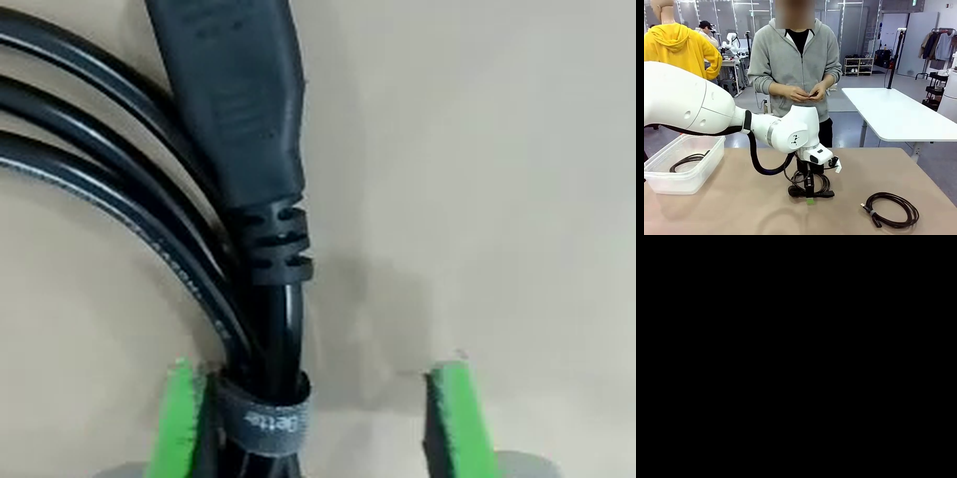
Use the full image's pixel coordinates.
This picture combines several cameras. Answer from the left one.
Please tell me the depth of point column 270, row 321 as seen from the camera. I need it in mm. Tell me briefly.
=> Relative to the camera, point column 270, row 321 sits at a depth of 138 mm.
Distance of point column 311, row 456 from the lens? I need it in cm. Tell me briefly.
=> Measured from the camera, point column 311, row 456 is 17.0 cm away.
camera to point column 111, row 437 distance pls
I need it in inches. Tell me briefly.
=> From the viewpoint of this photo, point column 111, row 437 is 6.4 in away.
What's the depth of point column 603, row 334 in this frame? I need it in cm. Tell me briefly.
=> The depth of point column 603, row 334 is 16.7 cm.
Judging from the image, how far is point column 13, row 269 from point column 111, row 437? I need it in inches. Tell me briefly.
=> Point column 13, row 269 and point column 111, row 437 are 1.8 in apart.
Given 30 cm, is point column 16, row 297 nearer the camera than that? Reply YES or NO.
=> YES
